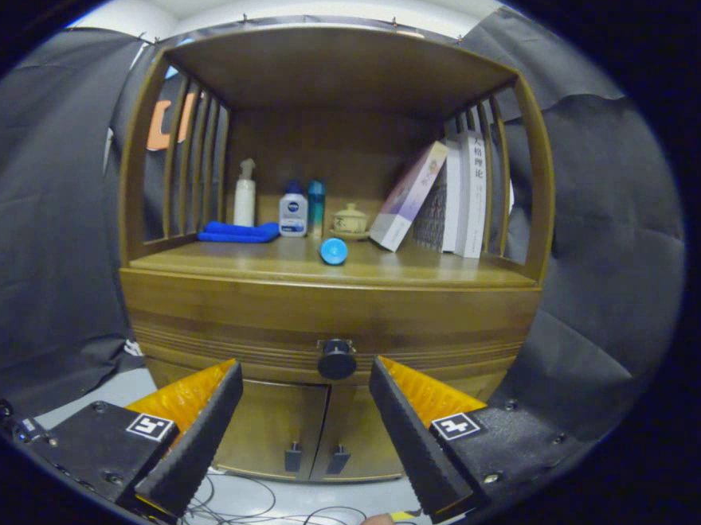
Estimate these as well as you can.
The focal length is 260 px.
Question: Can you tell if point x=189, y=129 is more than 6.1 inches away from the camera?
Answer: Yep.

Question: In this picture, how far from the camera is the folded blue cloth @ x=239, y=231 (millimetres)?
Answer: Approx. 428 millimetres.

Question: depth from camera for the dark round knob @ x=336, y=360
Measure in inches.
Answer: Approx. 8.6 inches.

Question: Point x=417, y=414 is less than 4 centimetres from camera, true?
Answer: Nope.

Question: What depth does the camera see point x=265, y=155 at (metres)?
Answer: Approx. 0.524 metres.

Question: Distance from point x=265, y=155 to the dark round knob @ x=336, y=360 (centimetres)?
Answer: Approx. 52.7 centimetres.

